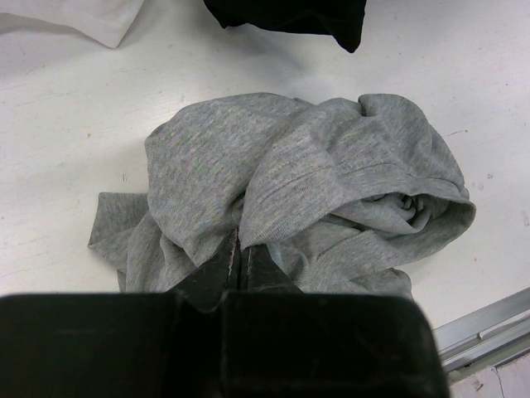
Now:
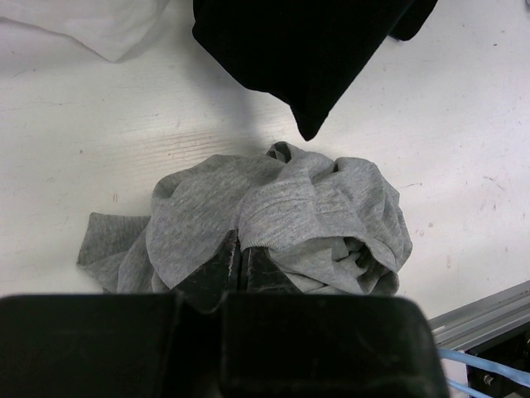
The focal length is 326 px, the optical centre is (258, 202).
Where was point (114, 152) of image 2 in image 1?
[121, 133]
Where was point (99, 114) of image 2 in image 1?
[104, 97]
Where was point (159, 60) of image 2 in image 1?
[158, 42]
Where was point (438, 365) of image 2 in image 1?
on the gripper
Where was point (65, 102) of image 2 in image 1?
[71, 91]
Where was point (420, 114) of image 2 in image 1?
[447, 57]
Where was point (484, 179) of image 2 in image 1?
out of view
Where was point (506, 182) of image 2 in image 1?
out of view
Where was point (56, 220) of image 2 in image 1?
[68, 205]
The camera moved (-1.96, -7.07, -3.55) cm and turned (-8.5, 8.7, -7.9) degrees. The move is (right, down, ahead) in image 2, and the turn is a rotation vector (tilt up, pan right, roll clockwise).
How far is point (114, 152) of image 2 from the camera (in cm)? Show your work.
Match in image 1: (121, 133)
Lens distortion: small
With the camera's turn undone = (121, 133) rotated by (8.5, -8.7, 7.9) degrees = (66, 48)
Shift in y = 48 − 152 = -104 px
Pixels from centre = 48 − 202 = -154 px
Depth = (focal length × move down − pixels from centre × move ahead) ÷ shift = (326 × (-7.07) − (-154) × (-3.55)) ÷ (-104) = (-2304.82 − 546.7) ÷ (-104) = -2851.52 ÷ (-104) = 27.4 cm
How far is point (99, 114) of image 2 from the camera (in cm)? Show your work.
Match in image 1: (104, 97)
Lens distortion: small
With the camera's turn undone = (104, 97) rotated by (8.5, -8.7, 7.9) degrees = (47, 0)
Shift in y = 0 − 114 = -114 px
Pixels from centre = 0 − 202 = -202 px
Depth = (focal length × move down − pixels from centre × move ahead) ÷ shift = (326 × (-7.07) − (-202) × (-3.55)) ÷ (-114) = (-2304.82 − 717.1) ÷ (-114) = -3021.92 ÷ (-114) = 26.5 cm
